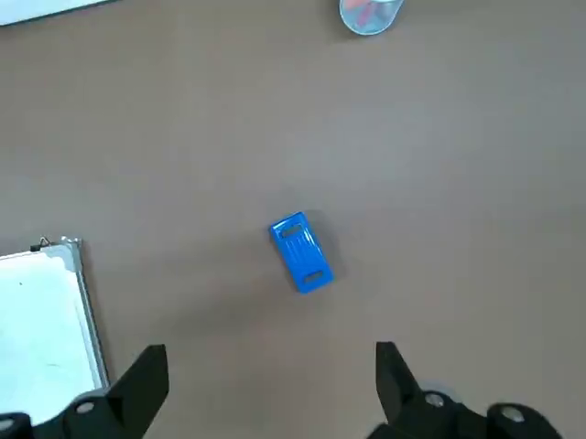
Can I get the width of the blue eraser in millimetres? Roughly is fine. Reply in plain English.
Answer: The blue eraser is roughly 54 mm across.
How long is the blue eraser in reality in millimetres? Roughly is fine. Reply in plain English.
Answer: Lengthwise, the blue eraser comes in at around 109 mm.
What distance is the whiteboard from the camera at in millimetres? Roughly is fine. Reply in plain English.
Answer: The estimated depth of the whiteboard from the camera is 537 mm.
